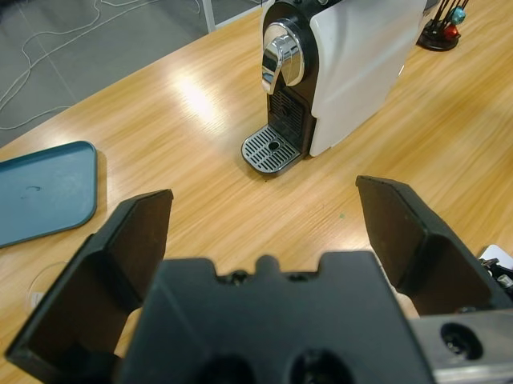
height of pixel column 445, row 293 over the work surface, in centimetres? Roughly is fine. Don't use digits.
Twenty-seven centimetres.
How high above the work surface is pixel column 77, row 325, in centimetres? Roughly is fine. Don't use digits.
Twenty-eight centimetres.
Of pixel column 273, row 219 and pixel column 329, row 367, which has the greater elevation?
Pixel column 329, row 367.
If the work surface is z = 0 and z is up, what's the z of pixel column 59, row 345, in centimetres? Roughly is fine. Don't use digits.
Twenty-eight centimetres.
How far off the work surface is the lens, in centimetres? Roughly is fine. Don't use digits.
Thirty-five centimetres.
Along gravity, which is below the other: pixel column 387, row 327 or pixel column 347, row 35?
Pixel column 347, row 35.
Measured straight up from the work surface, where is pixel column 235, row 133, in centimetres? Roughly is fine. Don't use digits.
Zero centimetres.
